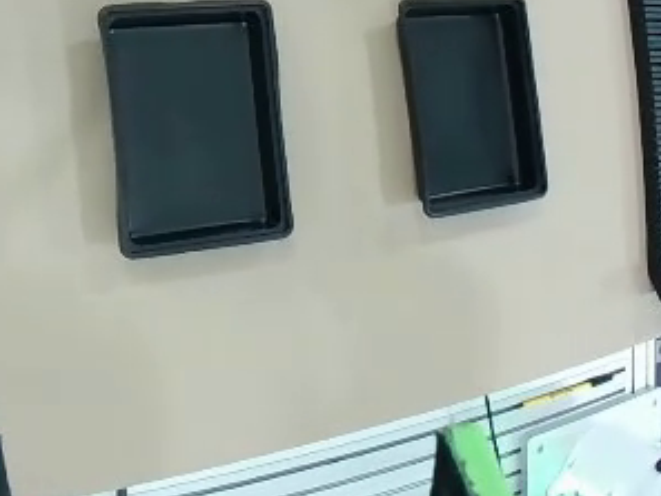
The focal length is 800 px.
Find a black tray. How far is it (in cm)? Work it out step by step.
Pixel: (192, 85)
Opposite edges: (185, 4), (207, 247)
Span in the image = √((207 − 185)² + (247 − 4)²) = 244 px
Actual span ≈ 18.9 cm
Depth = focal length × actual span ÷ span in the image = 800 × 18.9 ÷ 244 = 62.0 cm
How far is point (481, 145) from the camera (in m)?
0.72
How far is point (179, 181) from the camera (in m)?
0.63
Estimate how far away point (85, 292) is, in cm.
61.5
